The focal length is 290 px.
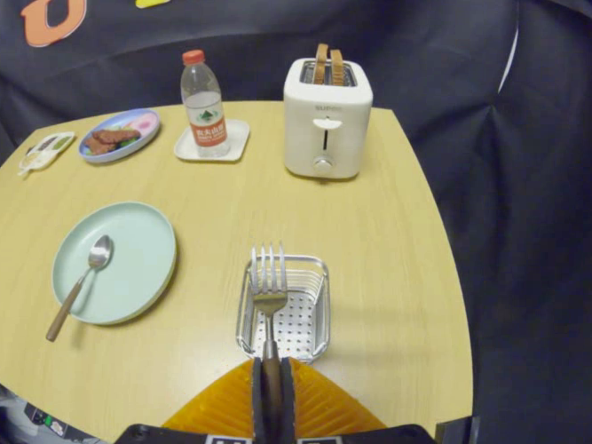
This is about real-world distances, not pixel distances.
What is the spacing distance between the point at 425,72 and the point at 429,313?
2.271 ft

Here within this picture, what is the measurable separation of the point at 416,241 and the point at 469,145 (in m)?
0.57

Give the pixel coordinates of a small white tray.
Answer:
(235,144)

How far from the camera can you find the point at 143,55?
0.58 metres

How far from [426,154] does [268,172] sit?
0.59 meters

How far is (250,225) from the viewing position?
15.76 inches

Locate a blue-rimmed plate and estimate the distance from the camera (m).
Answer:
(139, 125), 0.559 m

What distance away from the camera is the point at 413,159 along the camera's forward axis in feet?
1.70

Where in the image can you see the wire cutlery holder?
(315, 329)

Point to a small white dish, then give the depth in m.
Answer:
[47, 149], 0.520 m

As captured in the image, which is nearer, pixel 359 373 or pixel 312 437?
pixel 312 437

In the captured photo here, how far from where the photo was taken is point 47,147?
0.53m

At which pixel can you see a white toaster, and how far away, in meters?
(327, 129), 0.362 meters

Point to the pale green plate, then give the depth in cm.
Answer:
(138, 266), 33.8 cm

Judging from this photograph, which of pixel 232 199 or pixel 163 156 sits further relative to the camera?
pixel 163 156

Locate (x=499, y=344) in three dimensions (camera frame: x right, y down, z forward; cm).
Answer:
(56.8, 36.8, 55.9)

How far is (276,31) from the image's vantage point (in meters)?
0.56

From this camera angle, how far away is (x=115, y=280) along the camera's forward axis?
1.055 feet

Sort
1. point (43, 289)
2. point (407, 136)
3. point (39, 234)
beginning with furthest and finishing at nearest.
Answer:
point (407, 136)
point (39, 234)
point (43, 289)

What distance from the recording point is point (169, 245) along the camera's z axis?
0.35 m

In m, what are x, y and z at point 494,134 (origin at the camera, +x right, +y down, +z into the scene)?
(0.562, -0.289, 0.619)

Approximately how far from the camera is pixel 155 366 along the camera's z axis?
9.90 inches

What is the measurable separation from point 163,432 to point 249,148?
0.52 meters
